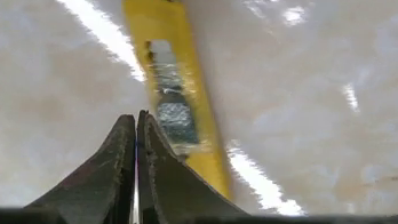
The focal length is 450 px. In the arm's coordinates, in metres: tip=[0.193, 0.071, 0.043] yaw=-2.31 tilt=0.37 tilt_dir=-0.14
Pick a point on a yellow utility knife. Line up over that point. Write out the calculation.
Yellow utility knife: at (166, 69)
Going straight down, the gripper lands at: (153, 74)
Gap right in the picture ≈ 0.004 m
Gap up in the picture ≈ 0.004 m
Picture right, in the arm's axes = (cos(yaw), sin(yaw)) = (cos(-2.31), sin(-2.31)) = (-0.674, -0.739)
Picture up, in the arm's axes = (-sin(yaw), cos(yaw)) = (0.739, -0.674)
Move = gap right × picture right + gap up × picture up = 0.004 × (-0.674, -0.739) + 0.004 × (0.739, -0.674) = (0.000, -0.006) m
New position = tip + move = (0.193, 0.071) + (0.000, -0.006) = (0.193, 0.065) m
Length of the move = √(0.000² + (-0.006)²) = 0.006 m
Lined up before moving (within 0.02 m)? 0.006 < 0.02, so yes
